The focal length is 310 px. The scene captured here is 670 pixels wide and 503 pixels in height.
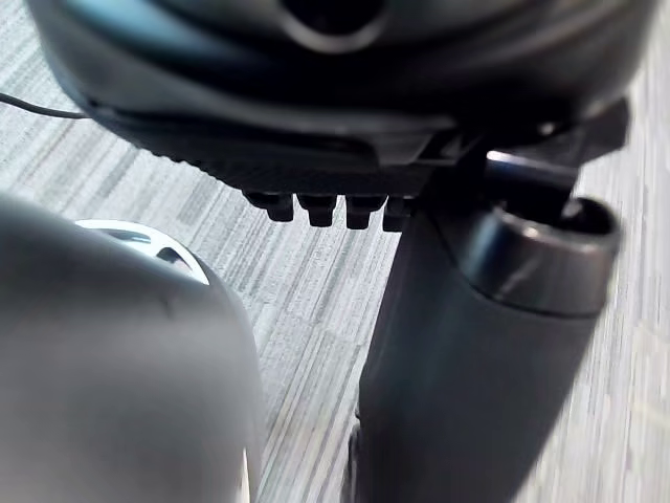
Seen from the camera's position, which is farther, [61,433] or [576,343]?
[61,433]

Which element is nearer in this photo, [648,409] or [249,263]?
[249,263]

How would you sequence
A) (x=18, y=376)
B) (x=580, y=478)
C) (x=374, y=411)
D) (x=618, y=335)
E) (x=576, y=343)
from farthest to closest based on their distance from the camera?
1. (x=618, y=335)
2. (x=580, y=478)
3. (x=18, y=376)
4. (x=374, y=411)
5. (x=576, y=343)

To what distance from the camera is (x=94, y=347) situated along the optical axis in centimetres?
15.7

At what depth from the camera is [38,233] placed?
16.1 centimetres

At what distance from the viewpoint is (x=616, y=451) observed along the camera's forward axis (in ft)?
2.897

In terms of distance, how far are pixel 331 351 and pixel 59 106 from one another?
59.9cm

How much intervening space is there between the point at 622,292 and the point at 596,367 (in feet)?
0.985

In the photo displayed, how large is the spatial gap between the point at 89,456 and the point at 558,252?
0.656 feet

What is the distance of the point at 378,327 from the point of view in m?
0.072

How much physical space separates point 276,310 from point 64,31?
1.775 feet

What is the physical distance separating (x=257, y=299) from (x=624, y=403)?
44.45 inches

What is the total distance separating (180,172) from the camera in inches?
20.89

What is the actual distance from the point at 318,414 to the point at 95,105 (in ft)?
1.920

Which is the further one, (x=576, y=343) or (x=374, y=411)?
(x=374, y=411)

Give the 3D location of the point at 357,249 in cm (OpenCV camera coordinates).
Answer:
(2.0, -3.5, 64.4)

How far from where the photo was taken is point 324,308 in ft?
1.948

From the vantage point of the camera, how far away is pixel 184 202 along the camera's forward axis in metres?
0.526

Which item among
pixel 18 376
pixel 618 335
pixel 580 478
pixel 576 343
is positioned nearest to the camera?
pixel 576 343

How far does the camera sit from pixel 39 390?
12.9cm

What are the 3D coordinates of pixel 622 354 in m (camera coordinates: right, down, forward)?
(0.859, 0.274, 0.966)

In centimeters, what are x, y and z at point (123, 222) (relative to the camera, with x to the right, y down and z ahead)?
(-35.2, -6.9, 48.9)

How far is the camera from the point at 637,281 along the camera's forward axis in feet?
3.514
